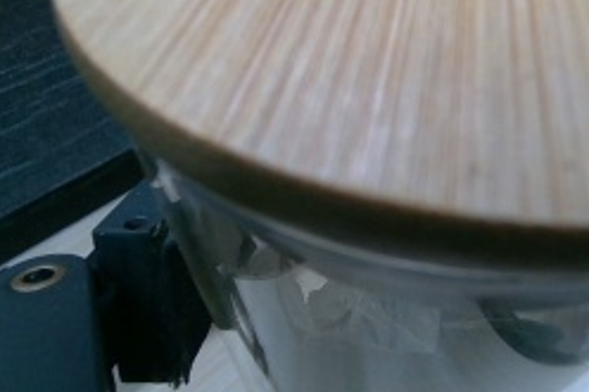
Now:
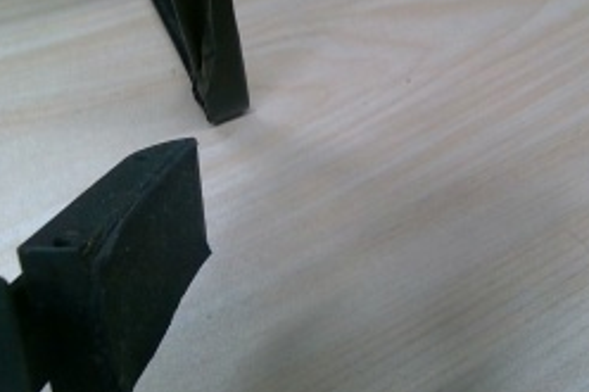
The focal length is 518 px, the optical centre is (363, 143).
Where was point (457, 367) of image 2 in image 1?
out of view
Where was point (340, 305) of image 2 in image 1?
out of view
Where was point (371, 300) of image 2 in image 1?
out of view
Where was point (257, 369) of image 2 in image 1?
out of view
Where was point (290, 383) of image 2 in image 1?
out of view
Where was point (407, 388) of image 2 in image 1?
out of view
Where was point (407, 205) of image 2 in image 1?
out of view
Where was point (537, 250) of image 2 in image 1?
out of view
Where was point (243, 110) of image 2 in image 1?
out of view
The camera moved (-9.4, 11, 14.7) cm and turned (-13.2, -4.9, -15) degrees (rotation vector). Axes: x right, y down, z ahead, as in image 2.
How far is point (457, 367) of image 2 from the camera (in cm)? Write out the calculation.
In image 1: out of view, so can't triangulate
Depth ~ 12.1 cm
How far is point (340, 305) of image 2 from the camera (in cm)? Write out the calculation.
In image 1: out of view, so can't triangulate
Depth ~ 12.8 cm
